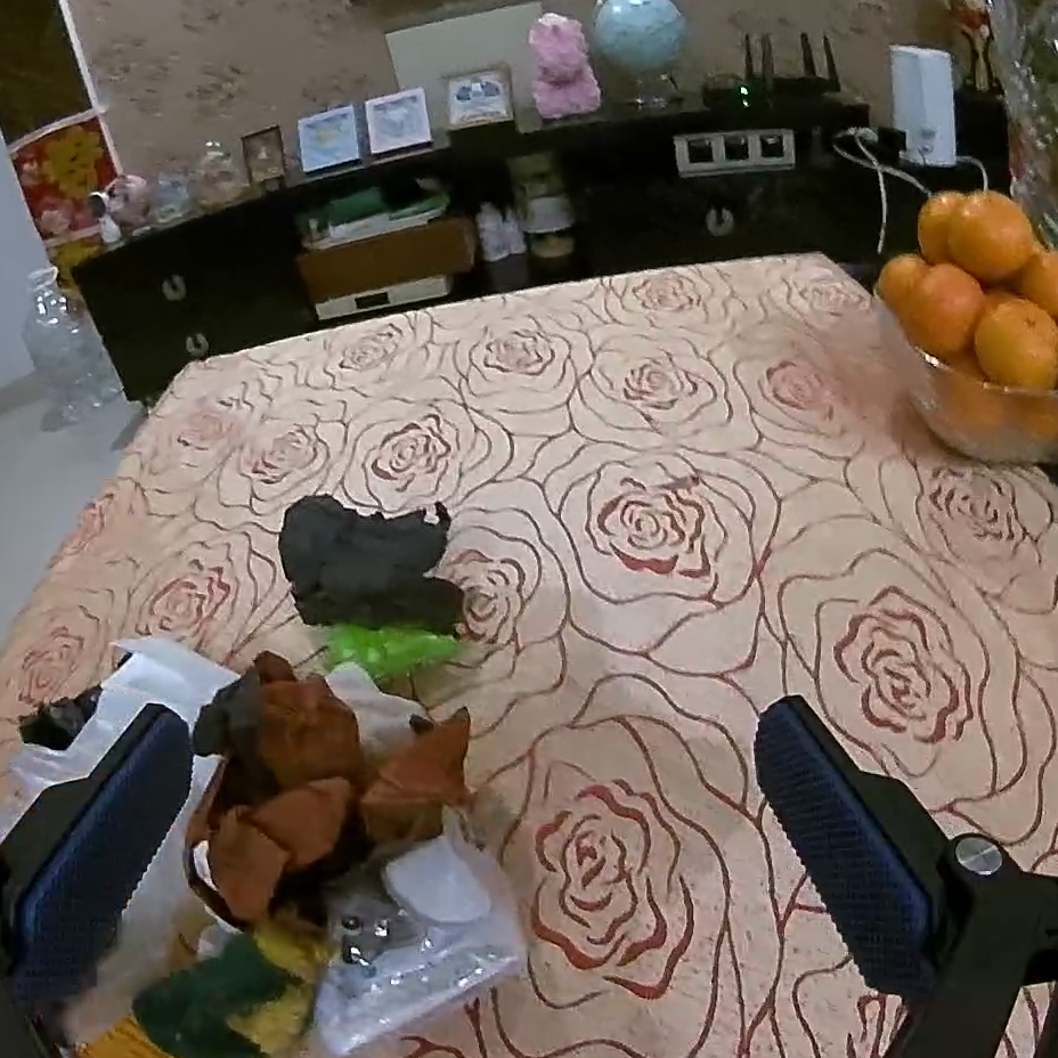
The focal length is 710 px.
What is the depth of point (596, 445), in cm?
41.0
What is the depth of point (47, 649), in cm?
37.0
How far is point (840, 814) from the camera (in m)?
0.079
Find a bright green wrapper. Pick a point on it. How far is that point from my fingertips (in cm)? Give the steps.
Where the fingertips would meet: pixel (479, 710), depth ~ 12.9 cm
Bright green wrapper: pixel (388, 646), depth ~ 29.6 cm
Forward = object depth - fingertip depth = 29.6 - 12.9 = 16.7 cm
Right of the fingertips ~ -3.8 cm
Down from the fingertips ~ 1.9 cm
Total distance = sqrt(forward**2 + right**2 + down**2) = sqrt(16.7**2 + (-3.8)**2 + 1.9**2) = 17.2 cm
